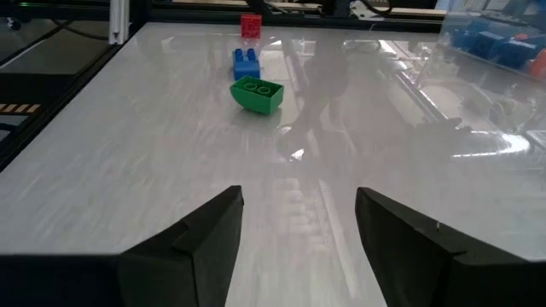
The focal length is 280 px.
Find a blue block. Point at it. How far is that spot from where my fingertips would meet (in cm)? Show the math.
Where the fingertips would meet: at (298, 199), depth ≈ 10.9 cm
Blue block: at (245, 65), depth ≈ 34.2 cm
Forward = object depth - fingertip depth = 34.2 - 10.9 = 23.3 cm
Right of the fingertips ≈ -4.3 cm
Down from the fingertips ≈ -12.6 cm
Distance = sqrt(forward^2 + right^2 + down^2) = sqrt(23.3^2 + (-4.3)^2 + (-12.6)^2) = 26.8 cm
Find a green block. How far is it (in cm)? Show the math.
Position in the image: (257, 93)
Opposite edges: (230, 87), (281, 102)
Size in the image = sqrt((281 - 230)^2 + (102 - 87)^2) = 53 px
Actual size ≈ 5.4 cm
Depth = focal length * actual size / size in the image = 280 * 5.4 / 53 = 28.5 cm
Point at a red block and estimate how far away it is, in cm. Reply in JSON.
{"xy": [251, 20], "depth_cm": 44.6}
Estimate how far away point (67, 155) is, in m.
0.231
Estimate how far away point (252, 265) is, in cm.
16.8
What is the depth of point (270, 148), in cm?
25.2
